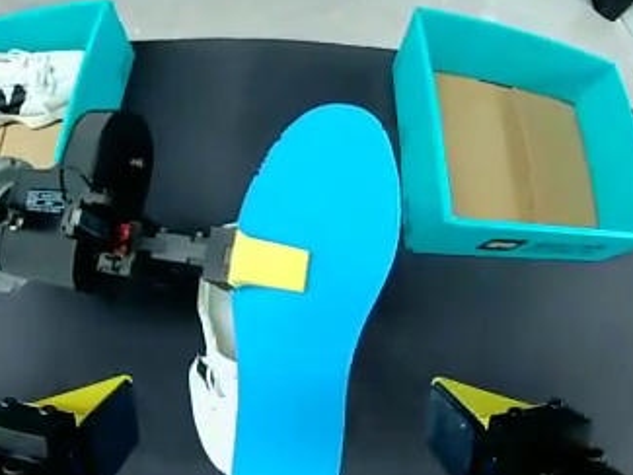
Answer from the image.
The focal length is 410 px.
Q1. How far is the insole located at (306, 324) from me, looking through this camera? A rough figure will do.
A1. It's roughly 21 centimetres from the lens.

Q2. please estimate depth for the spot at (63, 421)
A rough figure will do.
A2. Somewhere near 7 centimetres.

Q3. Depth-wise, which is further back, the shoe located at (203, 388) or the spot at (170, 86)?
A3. The spot at (170, 86) is more distant.

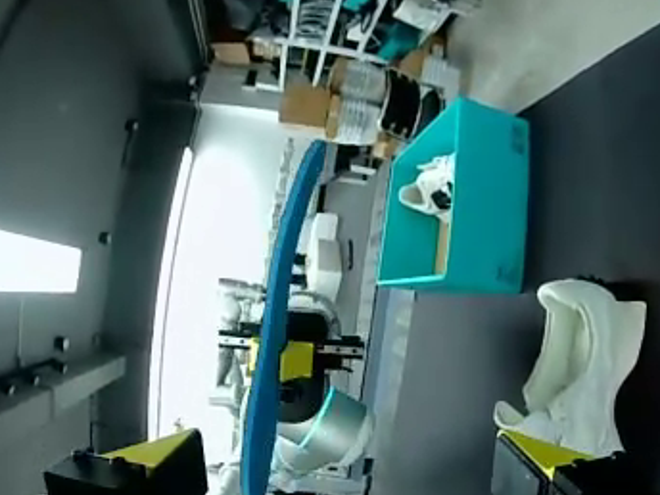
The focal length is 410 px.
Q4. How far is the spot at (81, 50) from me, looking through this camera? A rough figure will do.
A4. It's roughly 303 centimetres from the lens.

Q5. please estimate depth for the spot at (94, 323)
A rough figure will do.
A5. Somewhere near 439 centimetres.

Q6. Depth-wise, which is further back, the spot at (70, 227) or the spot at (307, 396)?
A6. The spot at (70, 227) is more distant.

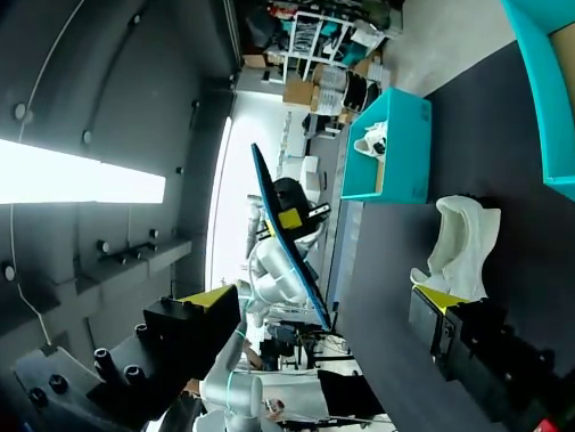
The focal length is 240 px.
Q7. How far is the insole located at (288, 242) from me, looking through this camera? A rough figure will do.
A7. It's roughly 31 centimetres from the lens.

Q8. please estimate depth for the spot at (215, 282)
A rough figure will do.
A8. Somewhere near 497 centimetres.

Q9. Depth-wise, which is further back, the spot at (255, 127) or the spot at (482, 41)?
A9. The spot at (255, 127) is more distant.

